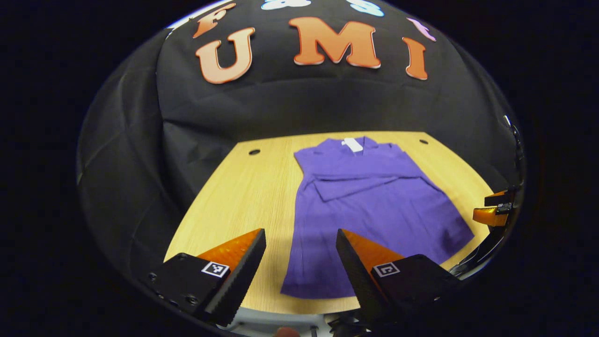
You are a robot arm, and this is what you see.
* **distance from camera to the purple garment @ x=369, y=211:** 11.8 inches.
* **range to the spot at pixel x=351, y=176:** 16.4 inches.
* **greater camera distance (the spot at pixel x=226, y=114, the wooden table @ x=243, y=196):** The spot at pixel x=226, y=114.
